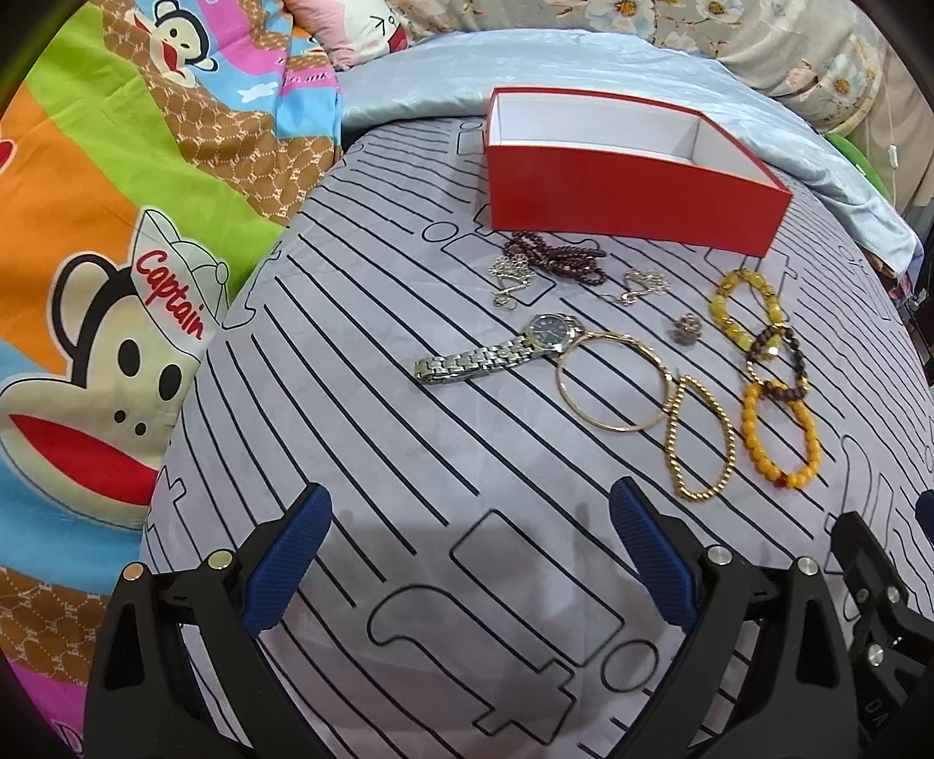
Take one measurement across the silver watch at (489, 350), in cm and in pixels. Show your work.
Actual size ≈ 9.2 cm
Endpoints: (413, 372), (582, 325)
Size in pixels = √((582 - 413)² + (372 - 325)²) = 175 px
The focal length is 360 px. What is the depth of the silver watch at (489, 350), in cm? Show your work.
Distance from the camera = focal length · actual size / size in pixels = 360 · 9.2 / 175 = 18.9 cm
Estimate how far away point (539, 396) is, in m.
0.171
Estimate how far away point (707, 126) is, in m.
0.239
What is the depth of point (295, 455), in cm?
16.6
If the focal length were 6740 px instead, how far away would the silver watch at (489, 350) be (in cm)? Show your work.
Distance from the camera = focal length · actual size / size in pixels = 6740 · 9.2 / 175 = 354.3 cm
